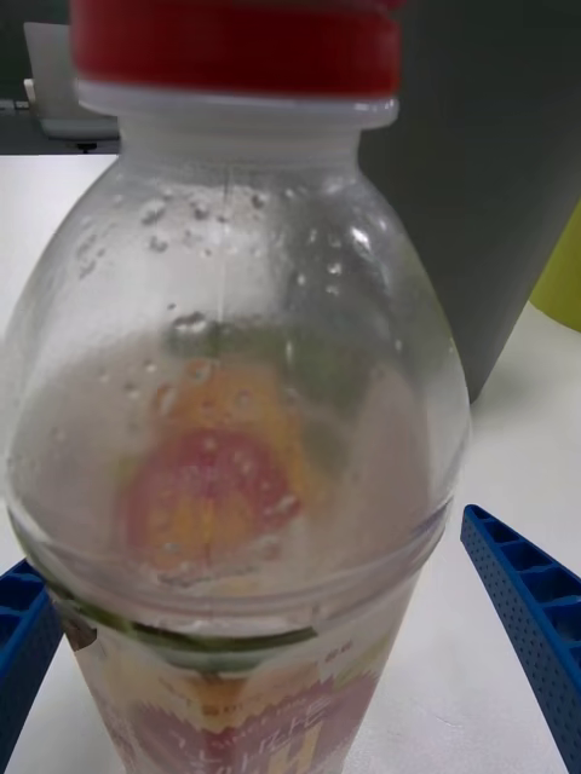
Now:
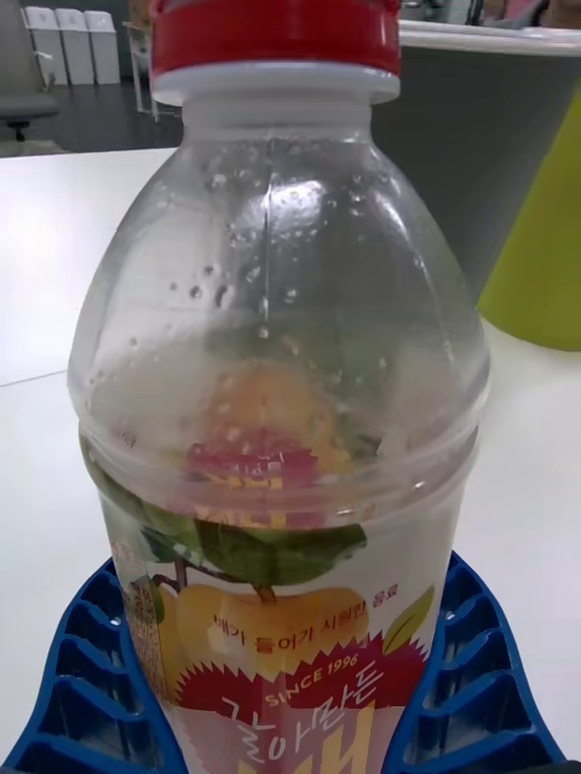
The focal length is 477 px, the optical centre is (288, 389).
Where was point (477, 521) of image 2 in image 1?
[537, 501]
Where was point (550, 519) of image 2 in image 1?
out of view
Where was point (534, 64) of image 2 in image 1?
out of view
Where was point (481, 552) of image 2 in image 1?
[542, 532]
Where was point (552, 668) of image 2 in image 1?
out of view
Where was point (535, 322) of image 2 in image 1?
out of view
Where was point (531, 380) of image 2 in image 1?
out of view
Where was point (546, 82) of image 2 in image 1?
out of view
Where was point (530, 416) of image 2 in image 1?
out of view
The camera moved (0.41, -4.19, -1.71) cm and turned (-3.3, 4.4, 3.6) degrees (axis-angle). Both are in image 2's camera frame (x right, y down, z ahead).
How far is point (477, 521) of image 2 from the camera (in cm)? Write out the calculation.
Match in image 1: (537, 501)
Lens distortion: small
Corrected for the turn = (537, 501) rotated by (3.3, -4.4, -3.6) degrees = (495, 455)
Disparity in y = 455 - 521 = -66 px
Pixels from centre = 455 - 389 = 66 px
Depth = (focal length * move down - pixels from centre * move ahead) / disparity = (477 * (-4.19) - 66 * (-1.71)) / (-66) = (-1998.63 - (-112.86)) / (-66) = -1885.77 / (-66) = 28.6 cm
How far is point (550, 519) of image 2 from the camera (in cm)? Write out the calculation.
Match in image 1: out of view, so can't triangulate
Depth: about 28.8 cm
